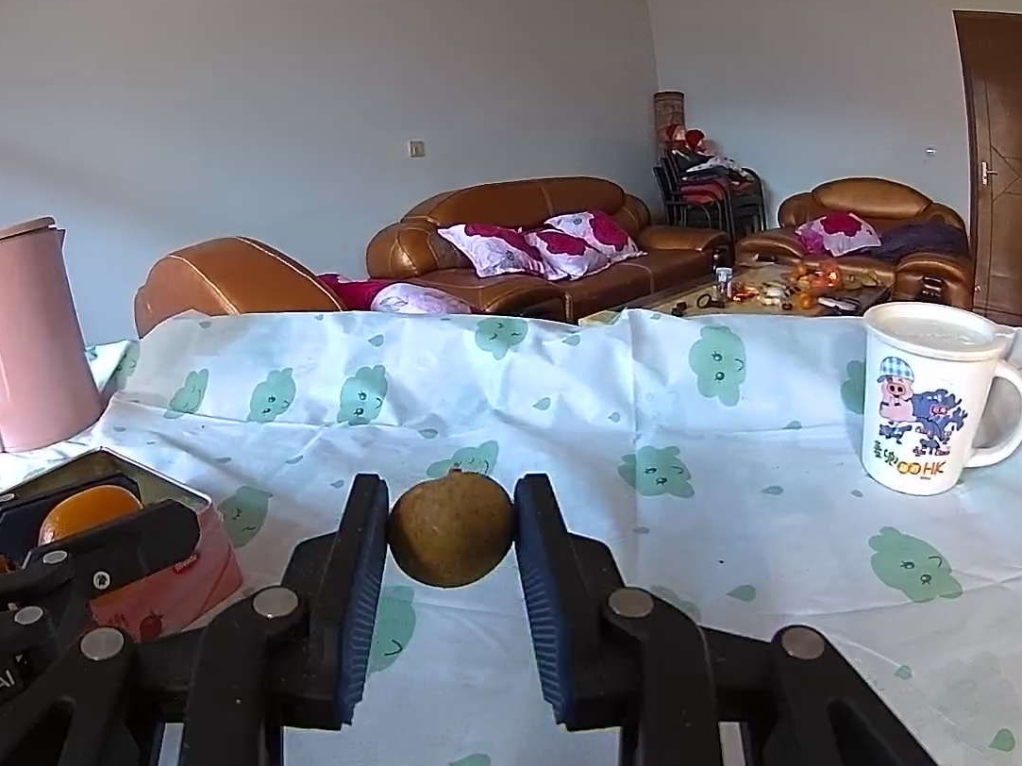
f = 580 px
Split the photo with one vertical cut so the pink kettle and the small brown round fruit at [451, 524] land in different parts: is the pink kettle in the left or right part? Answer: left
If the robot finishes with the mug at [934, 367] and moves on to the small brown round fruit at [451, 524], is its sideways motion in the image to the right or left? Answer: left
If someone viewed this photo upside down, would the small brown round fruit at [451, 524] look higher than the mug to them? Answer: yes
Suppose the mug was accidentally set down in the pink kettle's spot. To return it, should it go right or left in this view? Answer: right
